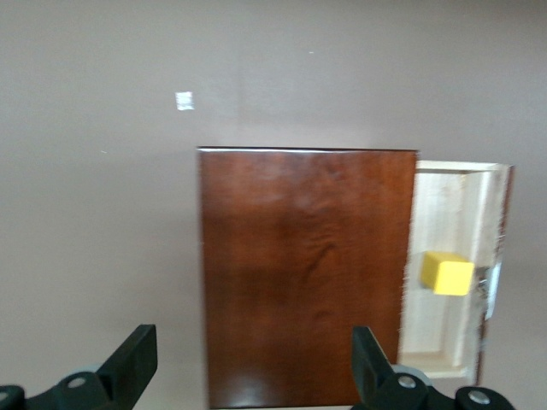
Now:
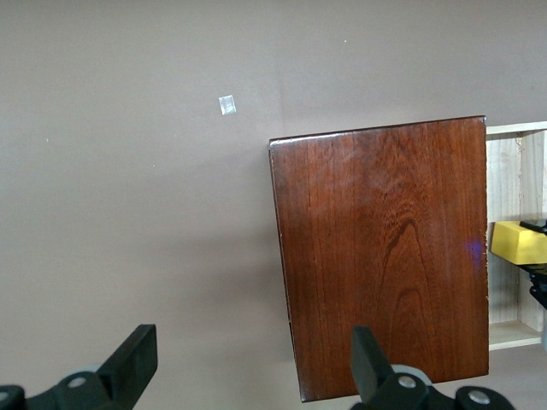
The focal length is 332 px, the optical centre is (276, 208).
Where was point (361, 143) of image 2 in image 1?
[290, 163]
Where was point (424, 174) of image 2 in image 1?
[351, 201]
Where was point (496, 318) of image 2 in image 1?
[417, 347]
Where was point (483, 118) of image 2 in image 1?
[416, 153]
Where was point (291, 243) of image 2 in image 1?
[210, 252]
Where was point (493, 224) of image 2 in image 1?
[424, 253]
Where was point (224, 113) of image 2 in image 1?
[180, 108]
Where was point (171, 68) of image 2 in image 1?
[130, 56]
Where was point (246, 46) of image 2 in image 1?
[210, 44]
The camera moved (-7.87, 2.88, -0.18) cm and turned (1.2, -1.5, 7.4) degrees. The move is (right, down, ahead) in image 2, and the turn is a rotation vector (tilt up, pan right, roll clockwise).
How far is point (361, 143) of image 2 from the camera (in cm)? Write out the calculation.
In image 1: (290, 163)
Lens distortion: small
Without the rotation = (290, 163) rotated by (-1.2, 1.5, -7.4) degrees = (293, 168)
Parallax in x = 293 - 361 = -68 px
Pixels from centre = 293 - 276 = 17 px
Depth = (focal length × move right - pixels from centre × move ahead) / parallax = (332 × (-7.87) - 17 × (-0.18)) / (-68) = (-2612.84 - (-3.06)) / (-68) = -2609.78 / (-68) = 38.4 cm
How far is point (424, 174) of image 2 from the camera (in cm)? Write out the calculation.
In image 1: (351, 201)
Lens distortion: small
Without the rotation = (351, 201) rotated by (-1.2, 1.5, -7.4) degrees = (359, 198)
Parallax in x = 359 - 424 = -65 px
Pixels from centre = 359 - 276 = 83 px
Depth = (focal length × move right - pixels from centre × move ahead) / parallax = (332 × (-7.87) - 83 × (-0.18)) / (-65) = (-2612.84 - (-14.94)) / (-65) = -2597.9 / (-65) = 40.0 cm
